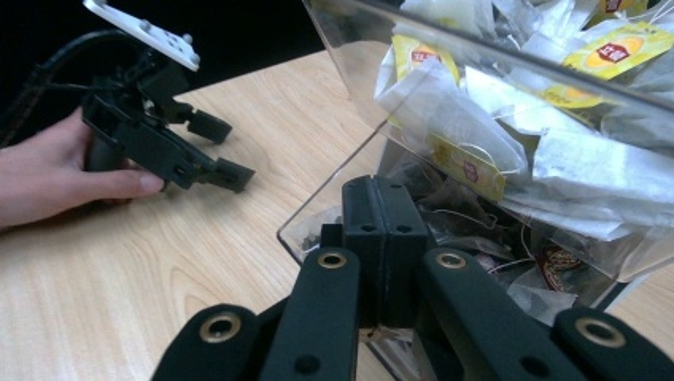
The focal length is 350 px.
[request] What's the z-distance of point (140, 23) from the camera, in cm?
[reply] 23.5 centimetres
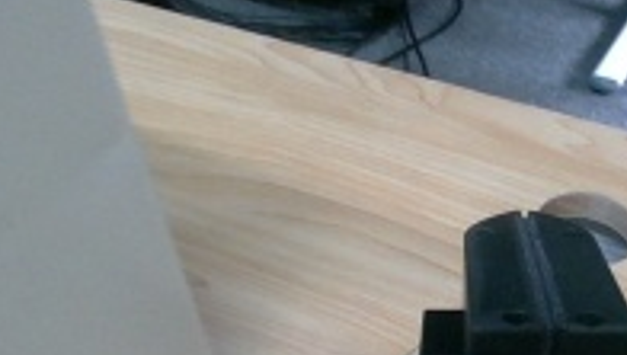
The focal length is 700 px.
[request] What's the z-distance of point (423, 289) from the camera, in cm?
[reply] 29.2 centimetres
